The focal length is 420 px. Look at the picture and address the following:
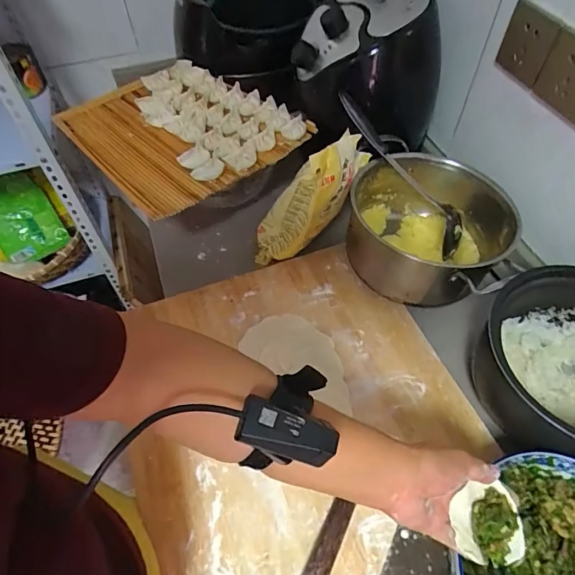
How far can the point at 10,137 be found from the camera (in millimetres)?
961

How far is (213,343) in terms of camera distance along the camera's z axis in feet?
1.151

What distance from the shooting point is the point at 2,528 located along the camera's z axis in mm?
272

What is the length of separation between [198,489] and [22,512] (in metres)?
0.267

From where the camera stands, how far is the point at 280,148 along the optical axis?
2.363ft

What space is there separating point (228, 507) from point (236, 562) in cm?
5.8

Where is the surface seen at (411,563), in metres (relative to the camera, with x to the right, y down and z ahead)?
(0.139, 0.310, 0.468)

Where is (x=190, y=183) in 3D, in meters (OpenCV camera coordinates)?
(-0.152, -0.163, 0.651)

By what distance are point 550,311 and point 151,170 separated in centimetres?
65.6

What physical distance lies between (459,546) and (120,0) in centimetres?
110.8

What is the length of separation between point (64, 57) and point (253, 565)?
42.65 inches

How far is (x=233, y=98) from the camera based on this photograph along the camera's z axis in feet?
2.514

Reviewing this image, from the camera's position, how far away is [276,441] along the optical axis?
0.292m

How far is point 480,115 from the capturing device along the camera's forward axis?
77.6 cm

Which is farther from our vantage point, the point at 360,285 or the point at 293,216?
the point at 360,285

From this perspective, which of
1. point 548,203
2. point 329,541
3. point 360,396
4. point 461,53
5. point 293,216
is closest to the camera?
point 329,541

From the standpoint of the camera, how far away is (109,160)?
70.3cm

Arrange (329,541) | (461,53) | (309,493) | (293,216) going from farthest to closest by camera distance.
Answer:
(461,53) → (293,216) → (309,493) → (329,541)

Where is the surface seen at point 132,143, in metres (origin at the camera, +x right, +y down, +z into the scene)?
(-0.275, -0.256, 0.739)

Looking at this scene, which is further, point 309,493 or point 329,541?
point 309,493

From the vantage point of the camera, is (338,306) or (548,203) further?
(548,203)

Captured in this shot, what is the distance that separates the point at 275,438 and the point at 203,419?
2.03 inches

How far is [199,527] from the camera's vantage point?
0.495 m
